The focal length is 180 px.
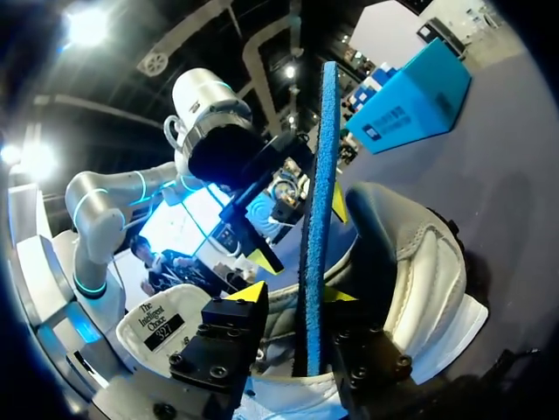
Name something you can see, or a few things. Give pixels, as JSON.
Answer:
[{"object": "insole", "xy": [318, 192]}]

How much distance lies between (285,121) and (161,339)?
7819 mm

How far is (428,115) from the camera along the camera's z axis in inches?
9.43

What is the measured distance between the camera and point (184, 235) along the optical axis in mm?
1660

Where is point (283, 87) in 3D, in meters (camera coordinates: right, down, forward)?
(-0.334, -5.146, 6.165)

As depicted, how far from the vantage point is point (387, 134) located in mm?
408

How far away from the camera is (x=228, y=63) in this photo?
376.6cm

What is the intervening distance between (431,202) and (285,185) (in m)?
3.141

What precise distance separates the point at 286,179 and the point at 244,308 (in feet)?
10.762

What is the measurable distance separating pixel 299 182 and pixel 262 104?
4.919 meters

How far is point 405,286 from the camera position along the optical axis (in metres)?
0.064

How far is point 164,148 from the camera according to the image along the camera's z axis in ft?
14.992

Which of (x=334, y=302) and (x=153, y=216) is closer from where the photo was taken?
(x=334, y=302)

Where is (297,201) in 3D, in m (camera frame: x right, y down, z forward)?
(0.094, -0.223, 3.024)

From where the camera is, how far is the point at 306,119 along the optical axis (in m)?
6.746

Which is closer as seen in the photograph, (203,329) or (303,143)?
(203,329)

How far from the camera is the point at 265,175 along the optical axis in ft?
0.623
